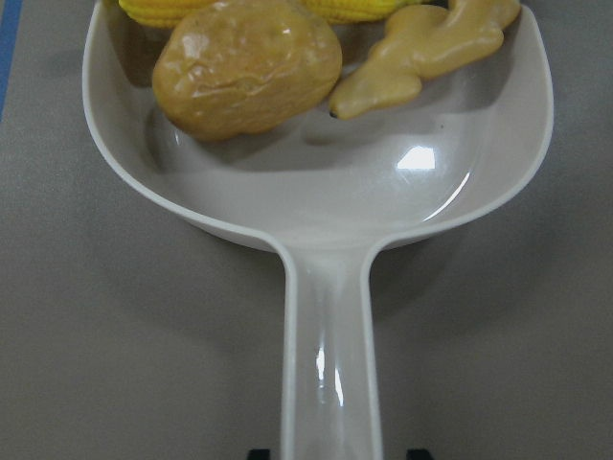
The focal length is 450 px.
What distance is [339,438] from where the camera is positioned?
5.78 inches

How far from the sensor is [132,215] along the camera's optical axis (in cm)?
22.8

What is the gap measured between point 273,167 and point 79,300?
0.116 metres

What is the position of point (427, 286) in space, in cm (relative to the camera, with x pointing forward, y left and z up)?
(22.8, -6.2, -2.7)

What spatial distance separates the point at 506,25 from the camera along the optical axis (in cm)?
22.6

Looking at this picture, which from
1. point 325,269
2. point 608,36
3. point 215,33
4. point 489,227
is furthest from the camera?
point 608,36

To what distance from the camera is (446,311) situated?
0.225 m

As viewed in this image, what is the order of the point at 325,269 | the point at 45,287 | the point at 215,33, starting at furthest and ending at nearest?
1. the point at 45,287
2. the point at 215,33
3. the point at 325,269

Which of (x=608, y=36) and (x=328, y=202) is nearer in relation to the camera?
(x=328, y=202)

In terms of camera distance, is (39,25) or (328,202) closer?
(328,202)

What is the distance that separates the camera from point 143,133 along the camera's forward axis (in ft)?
0.753

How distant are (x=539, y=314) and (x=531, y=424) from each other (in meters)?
0.053

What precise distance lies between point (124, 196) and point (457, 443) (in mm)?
204

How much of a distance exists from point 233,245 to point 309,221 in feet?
0.134

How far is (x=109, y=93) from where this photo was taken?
214 millimetres

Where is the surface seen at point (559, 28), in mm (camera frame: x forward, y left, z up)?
(274, -156, 126)

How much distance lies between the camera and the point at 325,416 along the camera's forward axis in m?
0.149

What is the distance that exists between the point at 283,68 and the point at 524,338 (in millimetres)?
176

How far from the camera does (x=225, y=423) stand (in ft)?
0.677

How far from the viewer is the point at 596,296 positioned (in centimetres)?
23.2

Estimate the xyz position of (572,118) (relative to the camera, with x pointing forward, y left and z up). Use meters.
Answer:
(0.258, -0.154, 0.066)

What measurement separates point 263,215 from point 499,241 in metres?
0.125

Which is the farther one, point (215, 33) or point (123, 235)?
point (123, 235)
